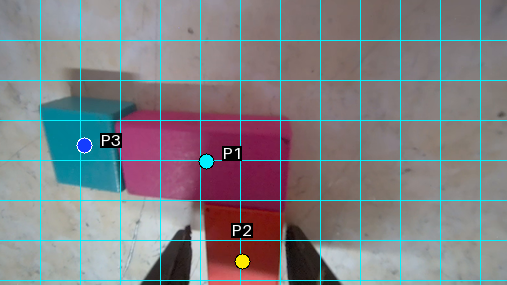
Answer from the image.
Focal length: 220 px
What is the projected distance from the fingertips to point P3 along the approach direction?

Roughly 0.6 centimetres.

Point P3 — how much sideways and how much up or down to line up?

Move 5.7 centimetres left and 4.5 centimetres up.

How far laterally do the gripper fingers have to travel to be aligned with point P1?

Roughly 1.0 centimetres left for point P1.

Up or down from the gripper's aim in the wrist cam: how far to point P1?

4.3 centimetres up in the wrist view.

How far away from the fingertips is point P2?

Distance is 0.9 centimetres.

